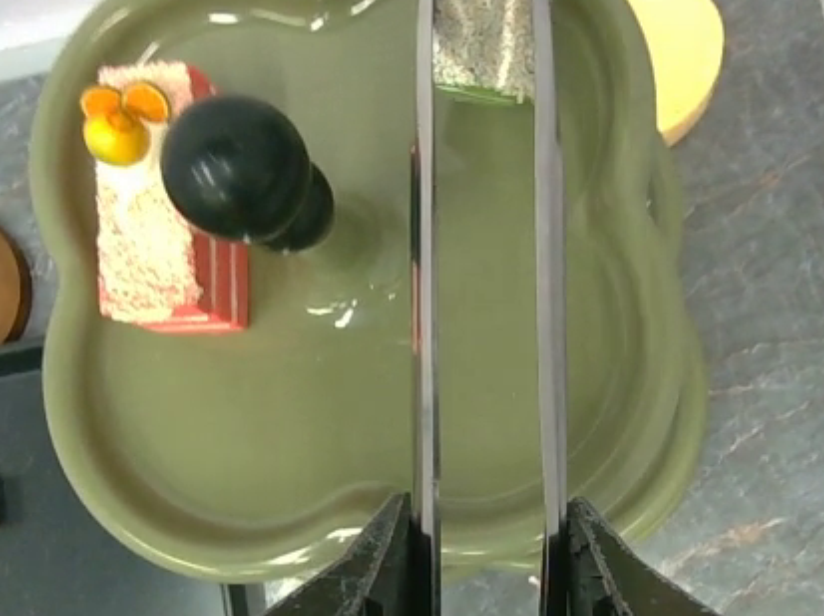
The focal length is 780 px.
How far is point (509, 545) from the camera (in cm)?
20.2
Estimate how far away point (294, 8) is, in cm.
22.1
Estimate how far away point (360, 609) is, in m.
0.091
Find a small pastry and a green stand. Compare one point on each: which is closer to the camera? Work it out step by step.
Small pastry: at (479, 28), depth ≈ 16.7 cm
Green stand: at (324, 477), depth ≈ 21.6 cm
Comparison: 16.7 < 21.6
Closer to the camera: small pastry
